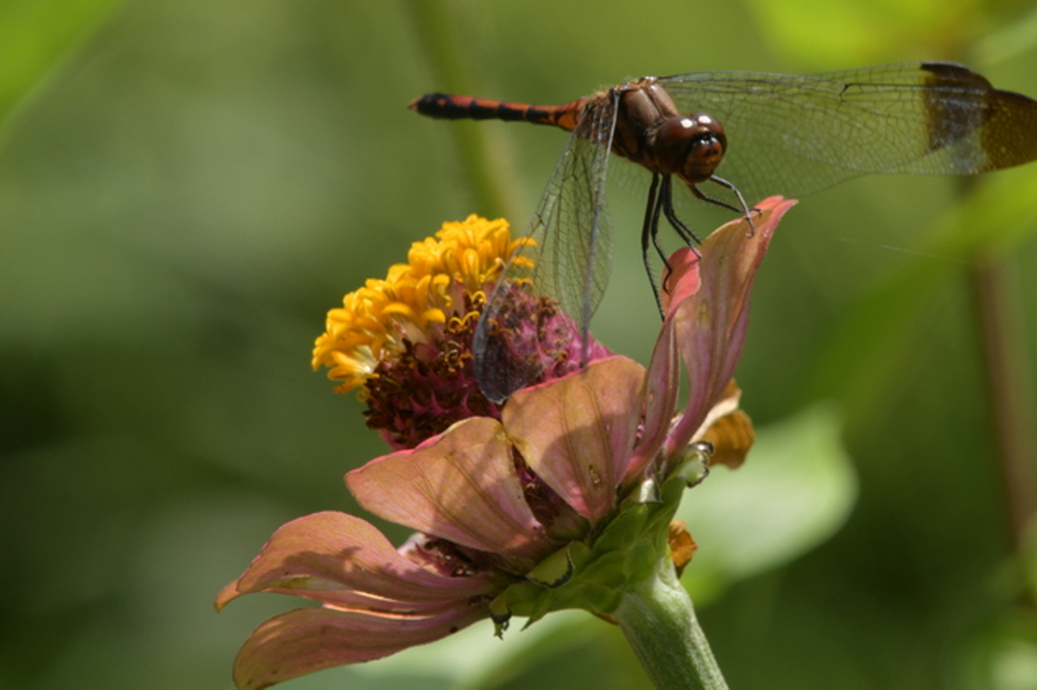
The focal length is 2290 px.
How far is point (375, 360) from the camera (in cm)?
13.6
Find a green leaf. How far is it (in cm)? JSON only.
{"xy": [41, 10], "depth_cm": 16.1}
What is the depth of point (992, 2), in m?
0.202
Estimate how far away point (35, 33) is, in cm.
16.1
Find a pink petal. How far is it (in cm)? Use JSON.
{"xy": [349, 568], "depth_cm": 12.4}
